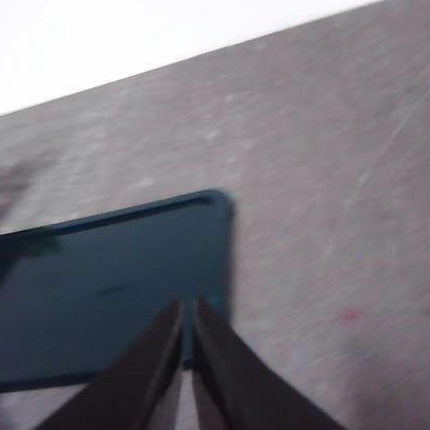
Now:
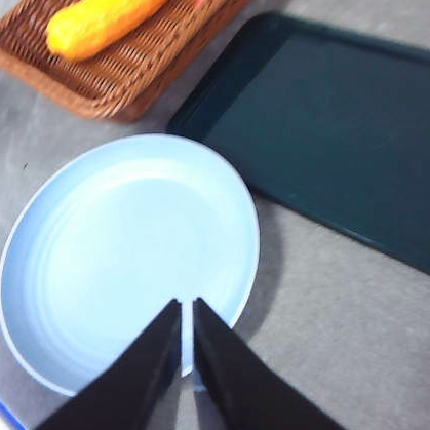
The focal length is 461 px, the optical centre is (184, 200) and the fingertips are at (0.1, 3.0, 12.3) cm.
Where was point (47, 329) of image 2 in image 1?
out of view
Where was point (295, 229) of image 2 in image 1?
[21, 404]
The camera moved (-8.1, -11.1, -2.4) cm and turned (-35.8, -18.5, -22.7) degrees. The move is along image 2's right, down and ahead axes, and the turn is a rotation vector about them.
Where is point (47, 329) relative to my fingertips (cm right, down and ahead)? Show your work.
Same point in image 1: out of view, so can't triangulate
Depth by eye ≈ 34.3 cm
Right of the camera = (x - centre x) · depth / focal length = (47 - 184) · 34.3 / 461 = -10.2 cm
Down from the camera = (y - centre y) · depth / focal length = (329 - 200) · 34.3 / 461 = 9.6 cm
From the fingertips = (right, down, depth) - fingertips = (-10.2, 9.6, 34.3) - (0.1, 3.0, 12.3) = (-10.3, 6.6, 22.0) cm
Between the fingers? no
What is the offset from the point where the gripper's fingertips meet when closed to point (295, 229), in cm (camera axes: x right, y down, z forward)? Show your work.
Same point in image 1: (21, 404)
Lens distortion: small
With the camera's turn undone = (21, 404) rotated by (35.8, 18.5, 22.7) degrees = (176, 62)
Parallax in y = 62 - 229 = -167 px
Pixels from centre = 62 - 200 = -138 px
Depth = (focal length · move down - pixels from centre · move ahead) / parallax = (461 · (-11.1) - (-138) · (-2.4)) / (-167) = (-5117.1 - 331.2) / (-167) = -5448.3 / (-167) = 32.6 cm
Right of the camera = (x - centre x) · depth / focal length = (295 - 184) · 32.6 / 461 = 7.8 cm
Down from the camera = (y - centre y) · depth / focal length = (229 - 200) · 32.6 / 461 = 2.1 cm
From the fingertips = (right, down, depth) - fingertips = (7.8, 2.1, 32.6) - (0.1, 3.0, 12.3) = (7.7, -0.9, 20.3) cm
Between the fingers? no
